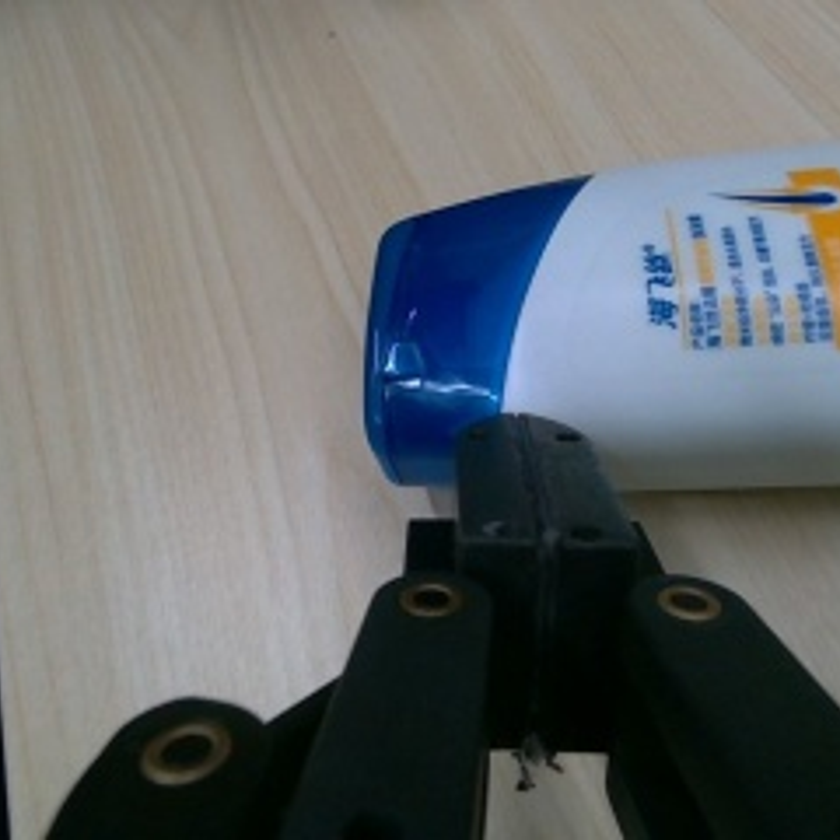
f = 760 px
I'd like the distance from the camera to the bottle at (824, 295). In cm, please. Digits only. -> 10.6
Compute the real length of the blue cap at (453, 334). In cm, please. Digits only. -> 4.5
